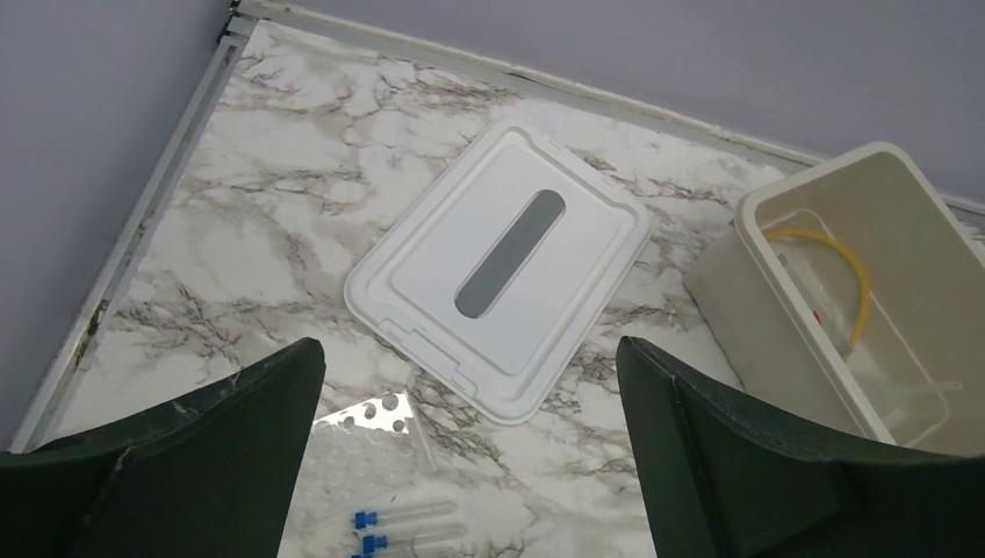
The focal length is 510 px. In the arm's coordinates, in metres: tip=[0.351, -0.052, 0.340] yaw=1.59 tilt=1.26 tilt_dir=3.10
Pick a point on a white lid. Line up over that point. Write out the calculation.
White lid: at (511, 249)
Going straight down, the gripper lands at: (419, 440)
Offset right in the image ~ 0.083 m
Offset up in the image ~ 0.184 m
Image right, in the arm's axes = (cos(yaw), sin(yaw)) = (cos(1.59), sin(1.59)) = (-0.019, 1.000)
Image up, in the arm's axes = (-sin(yaw), cos(yaw)) = (-1.000, -0.019)
Move = offset right * image right + offset up * image up = 0.083 * (-0.019, 1.000) + 0.184 * (-1.000, -0.019) = (-0.186, 0.080) m
New position = tip + move = (0.351, -0.052) + (-0.186, 0.080) = (0.165, 0.028) m
Distance to move = sqrt((-0.186)**2 + 0.080**2) = 0.202 m
Already lined up (within 0.02 m)? 0.202 >= 0.02, so no
